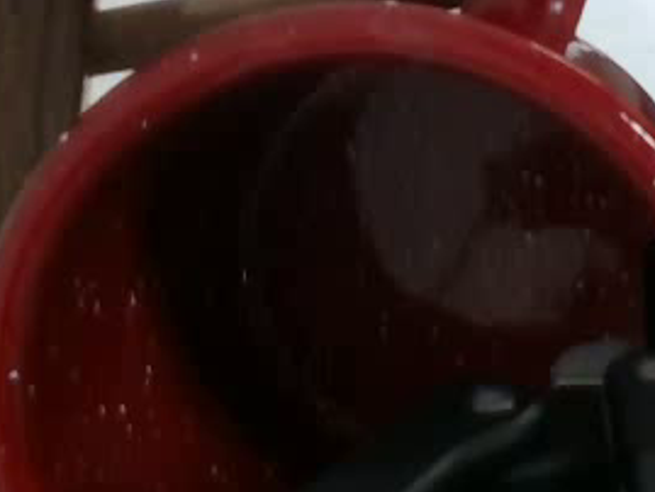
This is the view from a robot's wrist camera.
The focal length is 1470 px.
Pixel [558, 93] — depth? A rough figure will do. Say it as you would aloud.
One hundred sixty millimetres.
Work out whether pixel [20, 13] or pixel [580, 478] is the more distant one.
Pixel [20, 13].
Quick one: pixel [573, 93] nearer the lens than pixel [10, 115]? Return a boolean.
True
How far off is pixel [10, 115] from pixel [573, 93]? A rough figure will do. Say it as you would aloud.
One hundred ten millimetres.
